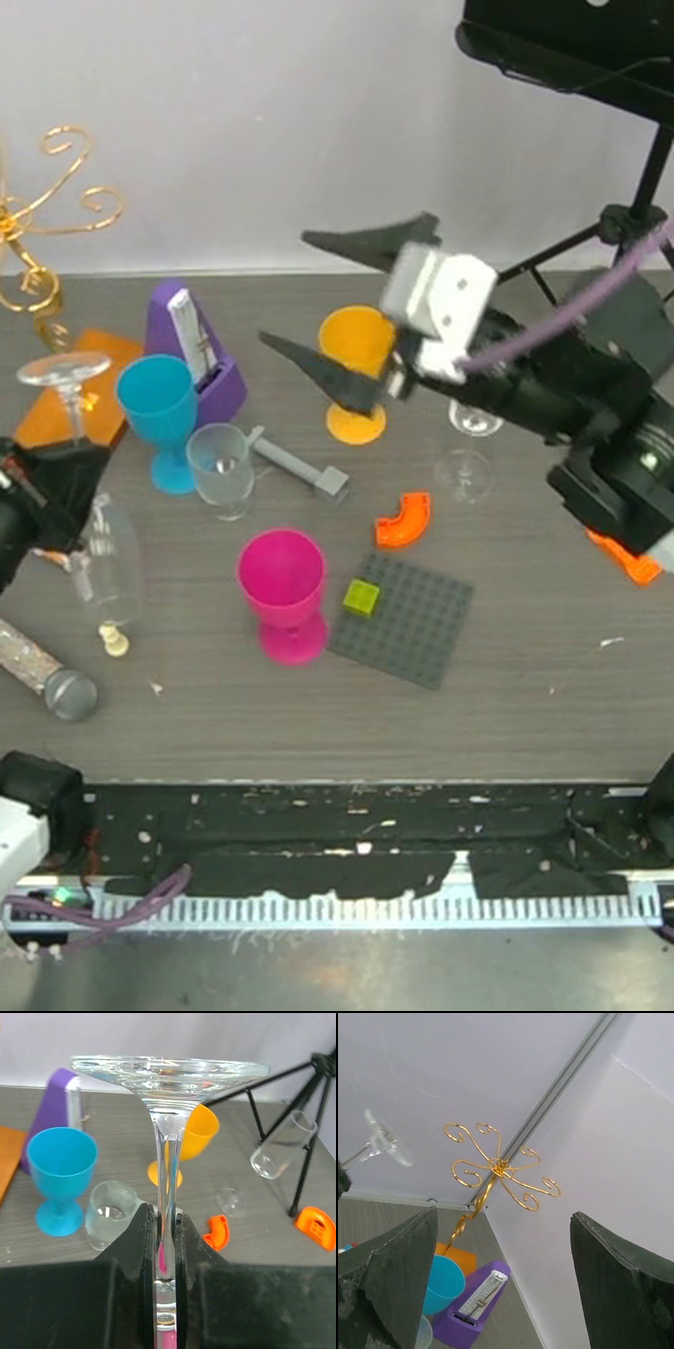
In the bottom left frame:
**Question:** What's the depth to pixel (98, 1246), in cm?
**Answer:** Roughly 48.8 centimeters.

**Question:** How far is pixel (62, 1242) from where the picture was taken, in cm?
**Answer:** It's roughly 48.2 centimeters from the lens.

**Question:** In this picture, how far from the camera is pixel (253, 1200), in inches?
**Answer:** Estimated at 26.6 inches.

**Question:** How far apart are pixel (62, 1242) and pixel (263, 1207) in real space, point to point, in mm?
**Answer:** Approximately 429 millimeters.

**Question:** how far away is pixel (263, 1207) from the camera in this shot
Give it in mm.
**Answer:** Looks like 672 millimeters.

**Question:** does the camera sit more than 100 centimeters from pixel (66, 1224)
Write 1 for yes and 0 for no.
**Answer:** 0

